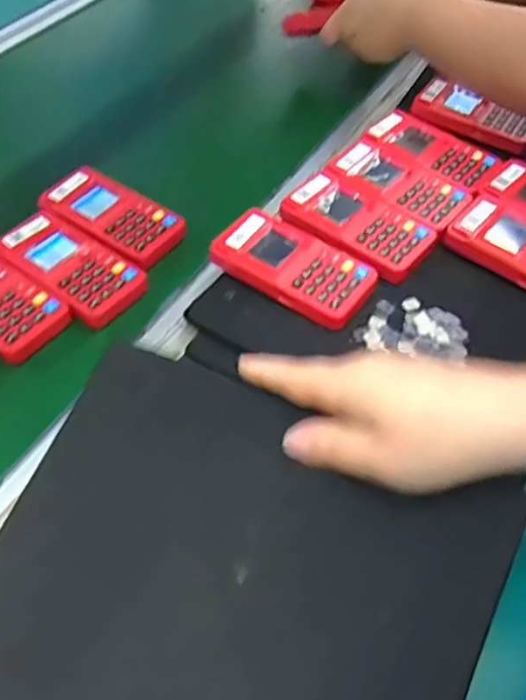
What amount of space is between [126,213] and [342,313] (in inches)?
8.64

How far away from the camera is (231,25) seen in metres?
1.22

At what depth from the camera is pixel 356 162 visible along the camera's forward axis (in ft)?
1.85

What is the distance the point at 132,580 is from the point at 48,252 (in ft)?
0.94

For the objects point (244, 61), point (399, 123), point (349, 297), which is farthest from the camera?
point (244, 61)

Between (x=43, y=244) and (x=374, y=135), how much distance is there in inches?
11.86

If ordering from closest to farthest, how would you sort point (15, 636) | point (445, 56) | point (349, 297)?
point (15, 636) → point (349, 297) → point (445, 56)

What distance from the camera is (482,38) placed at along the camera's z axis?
1.969 ft

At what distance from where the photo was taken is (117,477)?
14.61 inches

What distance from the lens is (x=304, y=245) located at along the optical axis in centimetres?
50.4

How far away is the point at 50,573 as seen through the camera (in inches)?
14.08

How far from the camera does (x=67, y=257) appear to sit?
20.86 inches

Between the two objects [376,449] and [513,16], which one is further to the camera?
[513,16]

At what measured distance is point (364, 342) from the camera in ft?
1.54

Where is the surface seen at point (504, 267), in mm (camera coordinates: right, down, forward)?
(184, -62, 494)

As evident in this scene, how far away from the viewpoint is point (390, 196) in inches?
21.42

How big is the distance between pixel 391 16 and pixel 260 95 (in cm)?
69.6

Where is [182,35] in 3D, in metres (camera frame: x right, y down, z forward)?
(-0.163, -0.637, 1.358)

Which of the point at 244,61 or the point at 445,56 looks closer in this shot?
the point at 445,56

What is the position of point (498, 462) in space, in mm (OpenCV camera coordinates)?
(104, 50, 282)

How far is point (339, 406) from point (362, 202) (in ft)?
0.90

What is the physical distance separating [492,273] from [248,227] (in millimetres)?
192
